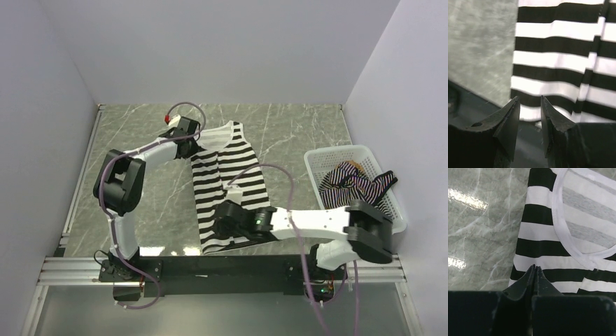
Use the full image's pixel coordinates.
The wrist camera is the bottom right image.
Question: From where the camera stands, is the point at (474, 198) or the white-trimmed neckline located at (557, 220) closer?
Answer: That would be the point at (474, 198).

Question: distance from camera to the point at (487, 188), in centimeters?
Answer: Approximately 15.2 cm.

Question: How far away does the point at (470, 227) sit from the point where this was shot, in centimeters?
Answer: About 15.6 cm.

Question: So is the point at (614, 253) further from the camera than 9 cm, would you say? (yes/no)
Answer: yes

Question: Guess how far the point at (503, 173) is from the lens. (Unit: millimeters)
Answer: Its depth is about 152 mm.

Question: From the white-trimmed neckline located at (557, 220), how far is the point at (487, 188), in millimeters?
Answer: approx 92 mm

